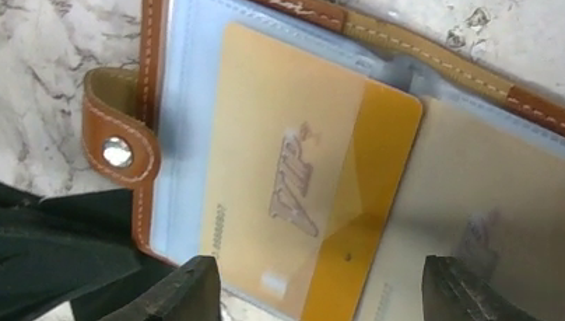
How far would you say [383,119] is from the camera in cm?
14.3

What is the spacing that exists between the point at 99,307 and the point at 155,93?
3.57 inches

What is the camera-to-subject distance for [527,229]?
13.1 centimetres

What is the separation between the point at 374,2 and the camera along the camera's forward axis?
0.147 meters

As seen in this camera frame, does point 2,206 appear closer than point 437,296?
No

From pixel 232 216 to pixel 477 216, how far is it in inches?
2.92

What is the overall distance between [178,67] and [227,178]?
3.3cm

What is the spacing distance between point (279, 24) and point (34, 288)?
12.5 centimetres

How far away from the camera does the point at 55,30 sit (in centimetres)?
24.4

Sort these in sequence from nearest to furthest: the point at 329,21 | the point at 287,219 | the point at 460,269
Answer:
the point at 460,269, the point at 329,21, the point at 287,219

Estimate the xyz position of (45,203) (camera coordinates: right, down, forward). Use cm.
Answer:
(-7.6, 1.4, 20.5)

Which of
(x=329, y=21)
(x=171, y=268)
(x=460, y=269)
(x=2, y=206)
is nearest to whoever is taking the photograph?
(x=460, y=269)

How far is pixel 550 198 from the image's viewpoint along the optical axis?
126mm

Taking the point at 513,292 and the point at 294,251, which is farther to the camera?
the point at 294,251

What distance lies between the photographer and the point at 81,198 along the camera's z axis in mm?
211

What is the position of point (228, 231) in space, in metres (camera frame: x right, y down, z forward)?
(-0.016, 0.022, 0.185)

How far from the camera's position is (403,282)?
0.159 metres

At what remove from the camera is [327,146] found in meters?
0.154

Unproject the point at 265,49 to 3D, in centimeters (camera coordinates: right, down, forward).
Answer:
(-0.4, -2.7, 15.3)

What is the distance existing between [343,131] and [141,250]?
3.68 inches

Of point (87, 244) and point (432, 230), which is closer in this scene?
point (432, 230)

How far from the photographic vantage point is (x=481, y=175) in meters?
0.134

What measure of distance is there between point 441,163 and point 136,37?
12.0 centimetres
